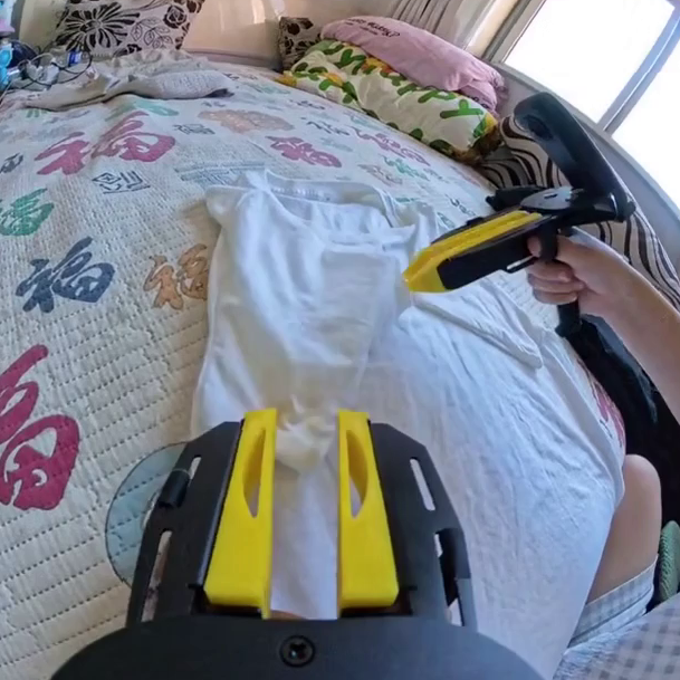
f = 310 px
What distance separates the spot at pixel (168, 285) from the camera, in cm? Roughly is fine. Its depth is about 21 cm.
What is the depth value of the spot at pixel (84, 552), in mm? 95 mm or so.
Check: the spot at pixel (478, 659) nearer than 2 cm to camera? no
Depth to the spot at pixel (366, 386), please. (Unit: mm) It's 222 mm away.
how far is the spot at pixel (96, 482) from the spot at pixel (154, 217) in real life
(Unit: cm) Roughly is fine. Approximately 24 cm.
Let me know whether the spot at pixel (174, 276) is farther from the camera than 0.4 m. no
